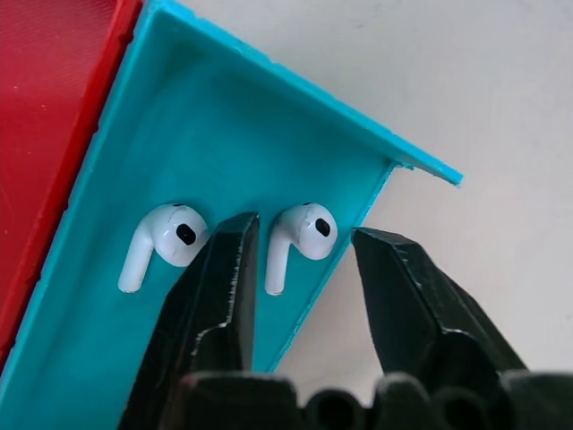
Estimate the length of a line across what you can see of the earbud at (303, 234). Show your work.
True size ≈ 2.5 cm
Opposite edges: (266, 264), (331, 213)
Size in the image = √((331 - 266)² + (264 - 213)²) = 83 px
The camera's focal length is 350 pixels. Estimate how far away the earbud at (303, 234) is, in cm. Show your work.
Distance from the camera = focal length · true size / size in the image = 350 · 2.5 / 83 = 10.5 cm
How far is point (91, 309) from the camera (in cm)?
10.8
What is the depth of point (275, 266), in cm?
10.8
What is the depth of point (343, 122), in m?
0.087
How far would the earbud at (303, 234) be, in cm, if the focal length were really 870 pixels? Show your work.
Distance from the camera = focal length · true size / size in the image = 870 · 2.5 / 83 = 26.2 cm
